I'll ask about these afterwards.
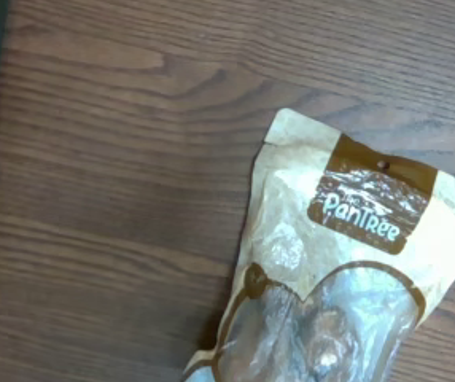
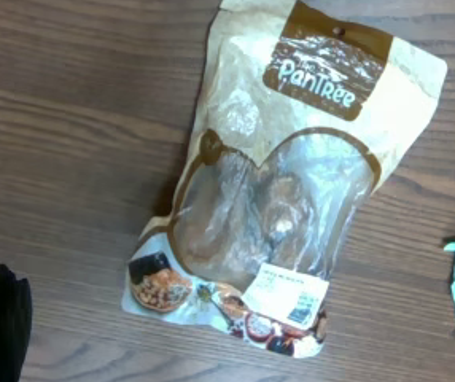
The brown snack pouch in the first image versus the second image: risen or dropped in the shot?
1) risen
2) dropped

2

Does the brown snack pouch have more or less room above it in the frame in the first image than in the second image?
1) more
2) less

1

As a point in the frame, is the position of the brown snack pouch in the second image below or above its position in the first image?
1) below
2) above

2

